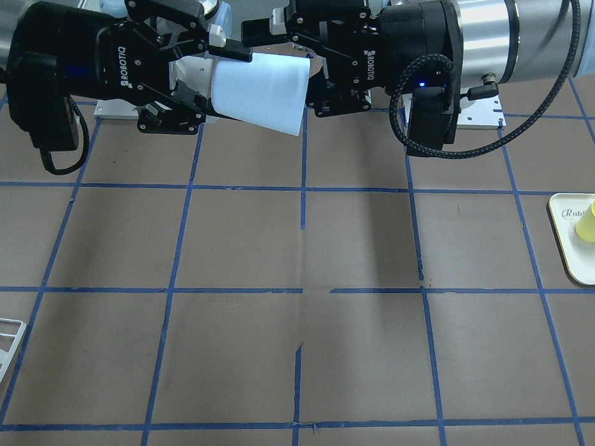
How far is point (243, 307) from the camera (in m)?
0.828
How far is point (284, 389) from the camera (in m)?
0.761
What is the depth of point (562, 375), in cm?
79.6
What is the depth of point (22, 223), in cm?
89.8
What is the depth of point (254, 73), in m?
0.395
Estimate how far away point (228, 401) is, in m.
0.745
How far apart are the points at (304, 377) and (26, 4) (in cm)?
64.0
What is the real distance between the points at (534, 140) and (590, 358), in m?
0.525
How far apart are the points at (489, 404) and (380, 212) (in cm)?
42.3
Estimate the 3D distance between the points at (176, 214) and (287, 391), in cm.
43.5
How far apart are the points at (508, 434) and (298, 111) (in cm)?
65.6
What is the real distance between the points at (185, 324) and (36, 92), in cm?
56.3
